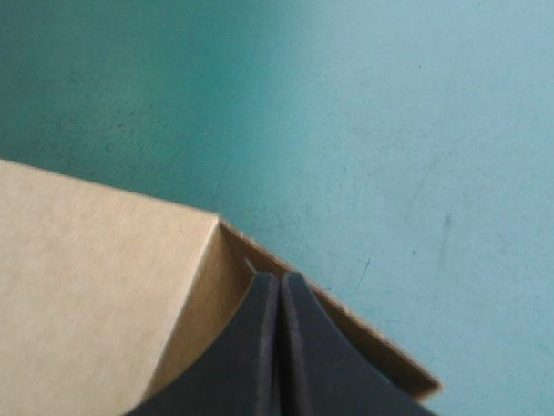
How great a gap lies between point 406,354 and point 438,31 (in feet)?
0.952

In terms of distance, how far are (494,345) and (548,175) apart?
5.63 inches

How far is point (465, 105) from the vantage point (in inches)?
15.56

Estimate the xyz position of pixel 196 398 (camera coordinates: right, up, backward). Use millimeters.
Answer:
(-12, -27, -67)

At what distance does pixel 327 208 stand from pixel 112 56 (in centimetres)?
27.6

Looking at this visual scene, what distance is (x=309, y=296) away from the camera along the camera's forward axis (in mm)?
104

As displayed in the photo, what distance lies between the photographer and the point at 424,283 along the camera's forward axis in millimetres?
356

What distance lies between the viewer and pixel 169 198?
40.5 centimetres

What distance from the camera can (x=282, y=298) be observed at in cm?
10.4

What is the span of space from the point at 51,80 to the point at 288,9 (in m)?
0.254

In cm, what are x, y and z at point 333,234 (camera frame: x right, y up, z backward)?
(4.7, -2.2, -37.7)

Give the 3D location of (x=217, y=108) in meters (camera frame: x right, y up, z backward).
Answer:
(-0.057, 0.096, -0.427)

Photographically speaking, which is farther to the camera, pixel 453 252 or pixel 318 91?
pixel 318 91

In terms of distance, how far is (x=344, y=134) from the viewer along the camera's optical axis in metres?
0.402

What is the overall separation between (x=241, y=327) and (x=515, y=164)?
35.4 centimetres

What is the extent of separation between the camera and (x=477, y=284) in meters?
0.351

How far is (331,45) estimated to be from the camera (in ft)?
1.416

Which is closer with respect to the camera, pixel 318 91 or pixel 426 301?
pixel 426 301

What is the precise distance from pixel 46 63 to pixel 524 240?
1.580 ft

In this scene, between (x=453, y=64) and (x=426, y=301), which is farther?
(x=453, y=64)

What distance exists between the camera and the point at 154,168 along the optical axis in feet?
1.366

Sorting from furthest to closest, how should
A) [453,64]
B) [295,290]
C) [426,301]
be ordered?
[453,64] → [426,301] → [295,290]

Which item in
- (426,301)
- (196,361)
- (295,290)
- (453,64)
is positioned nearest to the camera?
(196,361)
